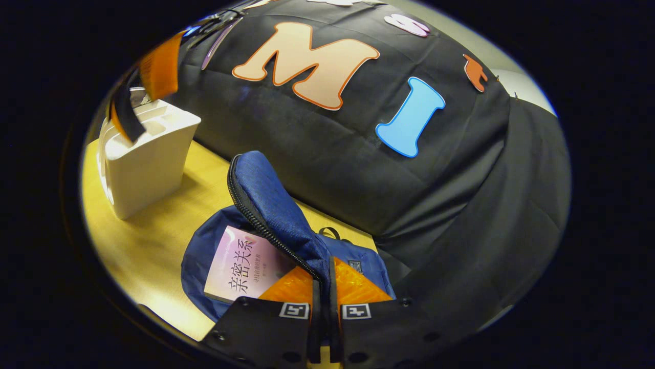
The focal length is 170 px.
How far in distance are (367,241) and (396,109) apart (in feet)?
1.67

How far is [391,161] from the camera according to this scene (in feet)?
1.55

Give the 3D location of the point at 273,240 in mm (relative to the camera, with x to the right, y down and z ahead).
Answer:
(-37, 39, 102)

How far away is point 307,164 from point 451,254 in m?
0.75

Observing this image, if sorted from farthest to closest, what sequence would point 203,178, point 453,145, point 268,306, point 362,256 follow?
point 453,145 → point 203,178 → point 362,256 → point 268,306

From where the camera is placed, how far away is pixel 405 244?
0.62 metres

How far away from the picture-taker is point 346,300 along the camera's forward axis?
76mm

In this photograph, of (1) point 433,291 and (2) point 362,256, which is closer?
(2) point 362,256

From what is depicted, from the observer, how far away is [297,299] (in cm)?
7.6

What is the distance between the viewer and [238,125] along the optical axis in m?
0.44

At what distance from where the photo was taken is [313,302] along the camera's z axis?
0.241 feet

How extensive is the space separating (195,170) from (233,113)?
0.24 metres

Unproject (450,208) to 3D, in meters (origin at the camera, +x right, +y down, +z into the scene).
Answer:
(0.512, 0.095, 0.549)

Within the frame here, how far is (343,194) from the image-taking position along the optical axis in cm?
52.9

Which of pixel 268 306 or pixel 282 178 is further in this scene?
pixel 282 178

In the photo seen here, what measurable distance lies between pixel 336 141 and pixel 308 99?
0.16m

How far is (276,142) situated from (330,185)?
0.746 feet

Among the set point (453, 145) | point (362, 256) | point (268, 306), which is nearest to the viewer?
point (268, 306)

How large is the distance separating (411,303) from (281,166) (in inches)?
19.74

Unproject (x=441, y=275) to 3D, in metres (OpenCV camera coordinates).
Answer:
(0.513, 0.448, 0.511)

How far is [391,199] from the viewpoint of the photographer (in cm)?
52.7

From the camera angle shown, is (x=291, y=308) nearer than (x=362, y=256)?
Yes

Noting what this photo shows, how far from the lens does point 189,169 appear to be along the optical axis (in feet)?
1.11
